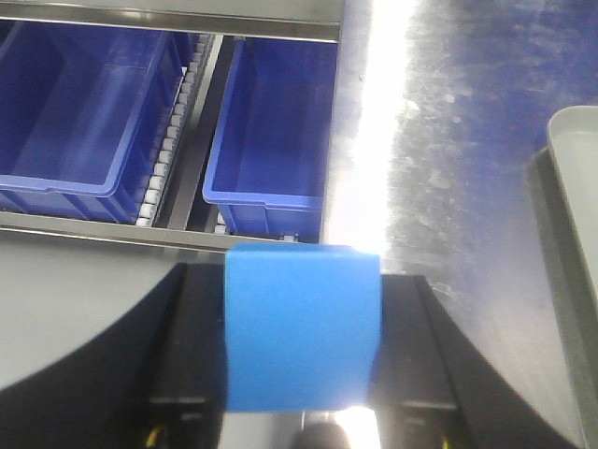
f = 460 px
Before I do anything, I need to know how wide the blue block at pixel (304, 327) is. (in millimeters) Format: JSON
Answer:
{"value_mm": 32}
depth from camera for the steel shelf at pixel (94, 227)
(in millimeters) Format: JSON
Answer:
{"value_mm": 919}
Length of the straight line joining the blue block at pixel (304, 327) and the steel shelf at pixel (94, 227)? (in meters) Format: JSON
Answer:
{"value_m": 0.910}
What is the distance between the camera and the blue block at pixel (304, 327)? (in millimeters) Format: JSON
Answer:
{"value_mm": 96}
